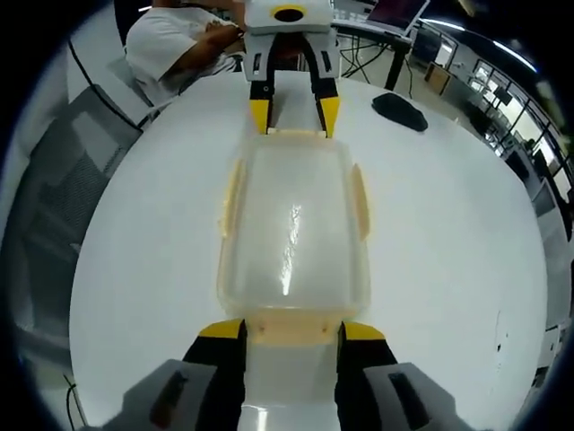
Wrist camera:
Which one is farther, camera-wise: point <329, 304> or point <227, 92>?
Farther: point <227, 92>
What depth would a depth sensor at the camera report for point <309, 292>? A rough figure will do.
Roughly 129 mm from the viewpoint.
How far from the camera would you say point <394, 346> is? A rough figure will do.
It's 113 mm away.
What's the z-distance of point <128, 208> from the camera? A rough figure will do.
I'd estimate 160 mm.
